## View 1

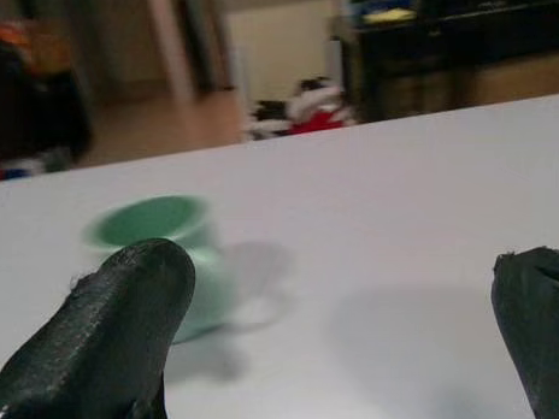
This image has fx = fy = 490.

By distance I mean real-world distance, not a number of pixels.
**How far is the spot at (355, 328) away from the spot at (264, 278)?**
about 3.6 in

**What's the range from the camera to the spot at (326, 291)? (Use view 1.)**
about 13.9 in

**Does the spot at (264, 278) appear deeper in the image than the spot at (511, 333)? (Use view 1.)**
yes

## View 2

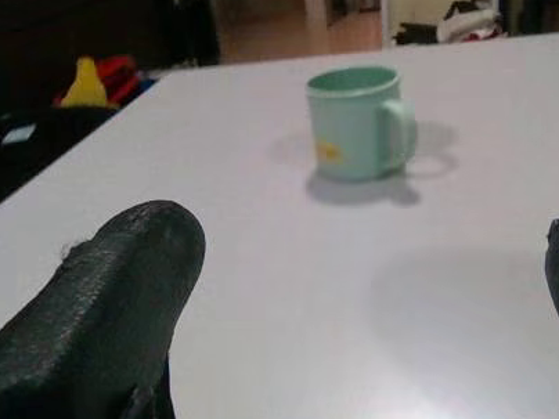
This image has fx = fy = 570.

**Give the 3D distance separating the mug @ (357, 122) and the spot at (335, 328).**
about 6.4 in

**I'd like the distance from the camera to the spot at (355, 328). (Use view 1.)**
about 12.4 in

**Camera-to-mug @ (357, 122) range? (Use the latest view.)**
about 16.4 in

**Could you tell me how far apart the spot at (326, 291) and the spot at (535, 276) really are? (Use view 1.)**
about 10.8 in

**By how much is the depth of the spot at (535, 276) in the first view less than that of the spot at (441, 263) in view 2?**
10.8 in

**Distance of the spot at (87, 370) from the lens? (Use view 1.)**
about 2.4 in

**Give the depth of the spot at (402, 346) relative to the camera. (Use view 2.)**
about 11.9 in

